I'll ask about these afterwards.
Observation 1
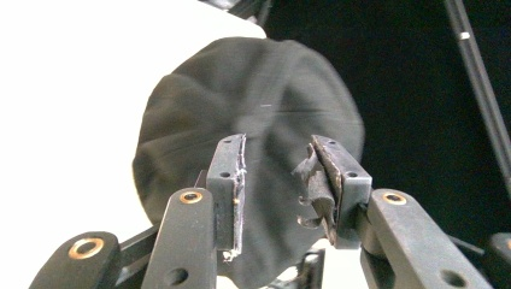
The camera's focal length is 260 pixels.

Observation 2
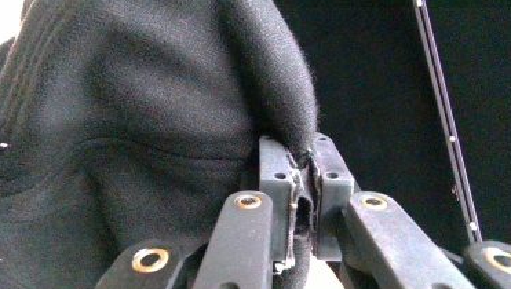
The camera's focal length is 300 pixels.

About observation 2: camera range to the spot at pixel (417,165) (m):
1.22
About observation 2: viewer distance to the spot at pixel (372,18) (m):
1.26
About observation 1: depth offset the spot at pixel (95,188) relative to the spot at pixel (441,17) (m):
-0.73
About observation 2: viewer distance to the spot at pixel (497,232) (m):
1.07
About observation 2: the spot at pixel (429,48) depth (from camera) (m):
1.15
